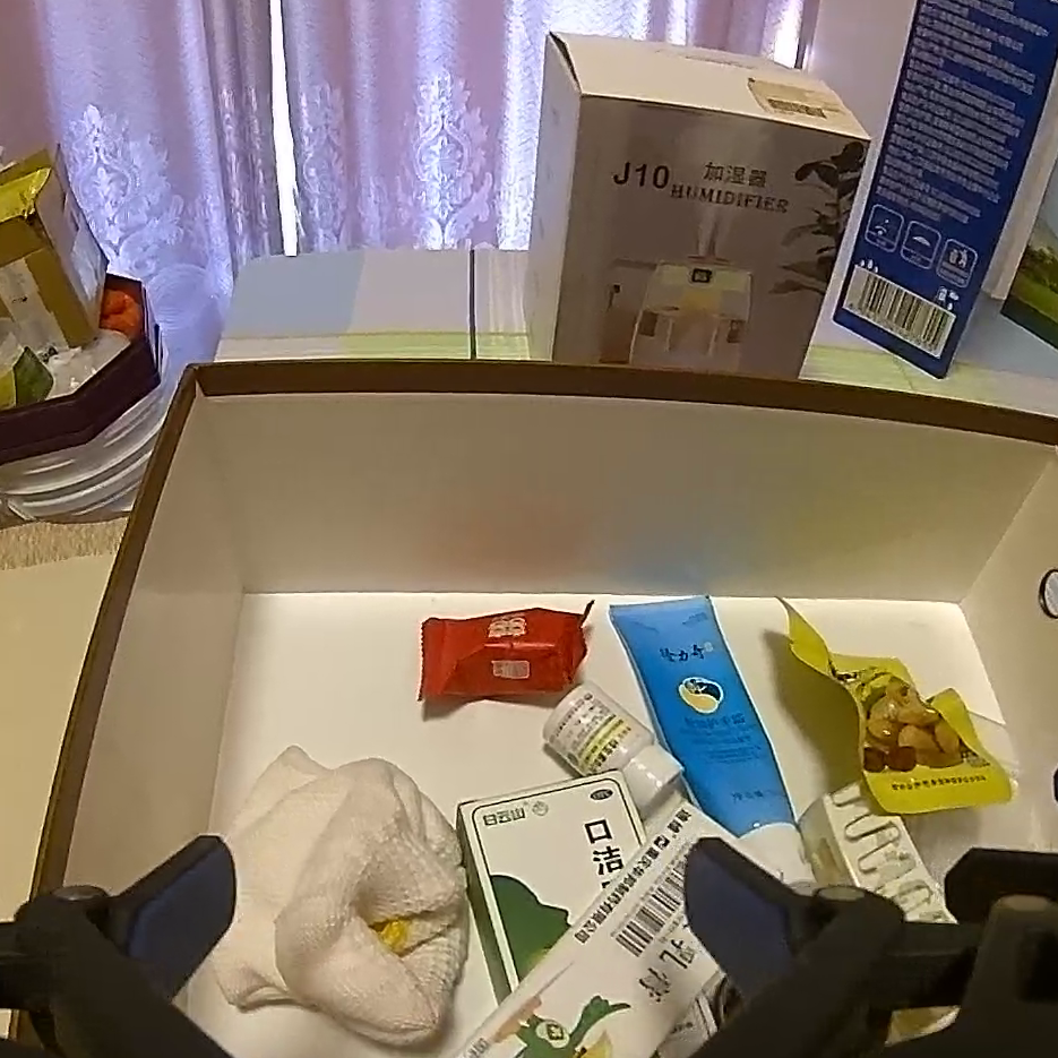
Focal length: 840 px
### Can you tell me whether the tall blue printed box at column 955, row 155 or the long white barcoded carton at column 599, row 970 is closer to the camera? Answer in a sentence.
The long white barcoded carton is the nearer one.

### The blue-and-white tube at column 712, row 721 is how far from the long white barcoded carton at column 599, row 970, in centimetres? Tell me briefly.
Just about 13.1 centimetres.

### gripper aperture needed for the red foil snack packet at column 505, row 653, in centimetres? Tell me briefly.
Maybe 3.3 centimetres.

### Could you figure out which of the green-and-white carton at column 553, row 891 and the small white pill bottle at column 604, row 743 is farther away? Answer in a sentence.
The small white pill bottle is the more distant one.

